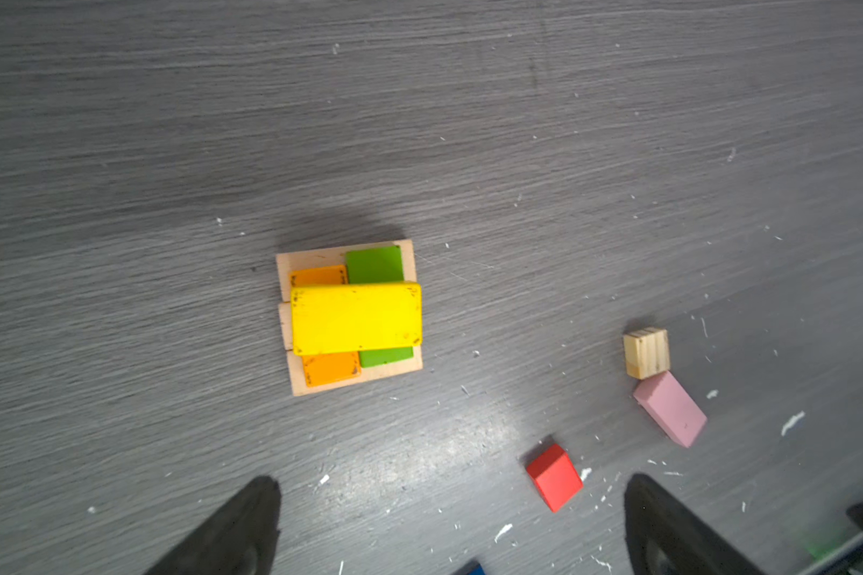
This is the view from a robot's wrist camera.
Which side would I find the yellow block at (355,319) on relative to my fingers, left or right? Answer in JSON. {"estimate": "left"}
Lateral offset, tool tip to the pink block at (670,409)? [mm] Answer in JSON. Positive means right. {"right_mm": 175}
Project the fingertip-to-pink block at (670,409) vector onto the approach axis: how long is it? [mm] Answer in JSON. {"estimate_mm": 147}
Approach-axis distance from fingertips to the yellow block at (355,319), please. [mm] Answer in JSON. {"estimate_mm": 89}
